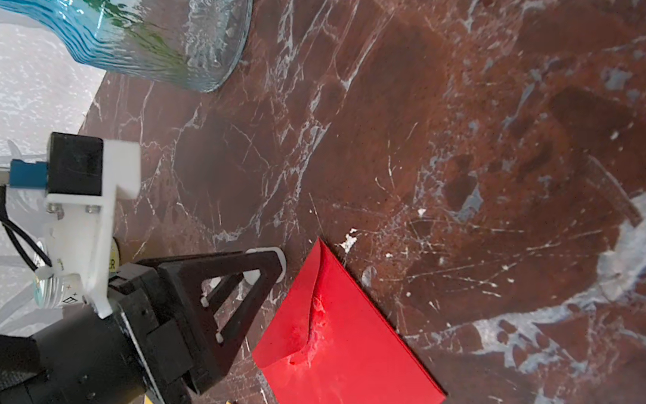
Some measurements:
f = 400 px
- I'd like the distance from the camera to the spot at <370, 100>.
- 24.0 cm
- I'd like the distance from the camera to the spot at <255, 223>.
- 31.4 cm
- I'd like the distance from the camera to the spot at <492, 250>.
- 18.8 cm
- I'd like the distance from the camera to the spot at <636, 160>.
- 15.4 cm
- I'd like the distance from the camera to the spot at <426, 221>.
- 21.1 cm
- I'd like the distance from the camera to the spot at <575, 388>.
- 16.4 cm
